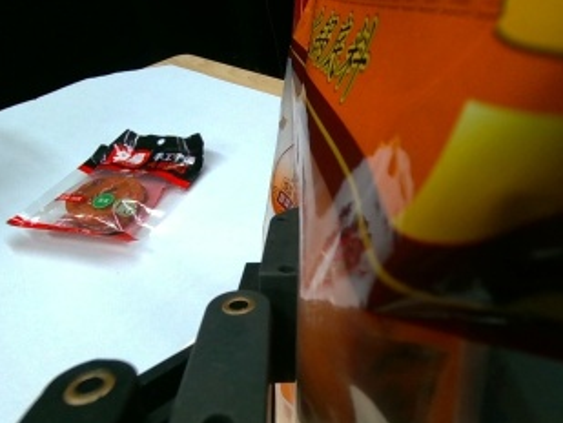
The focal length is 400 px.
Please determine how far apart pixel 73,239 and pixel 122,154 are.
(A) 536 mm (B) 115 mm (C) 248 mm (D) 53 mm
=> (B)
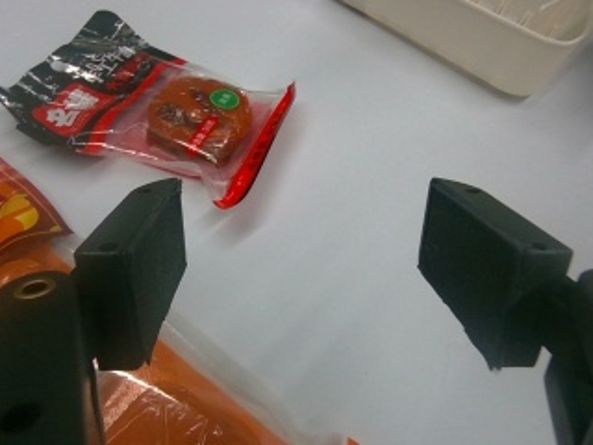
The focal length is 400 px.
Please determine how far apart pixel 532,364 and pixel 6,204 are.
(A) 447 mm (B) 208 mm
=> (B)
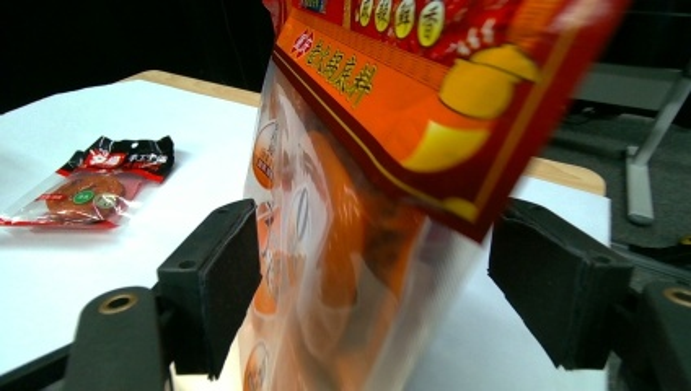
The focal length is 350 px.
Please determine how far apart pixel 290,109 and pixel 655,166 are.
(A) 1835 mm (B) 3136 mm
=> (A)
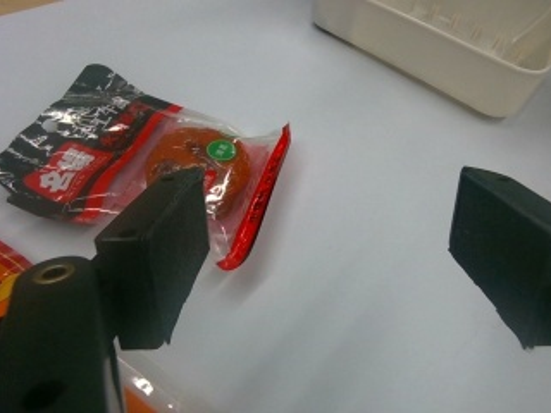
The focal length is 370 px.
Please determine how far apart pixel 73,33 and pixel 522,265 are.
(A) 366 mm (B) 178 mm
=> (A)
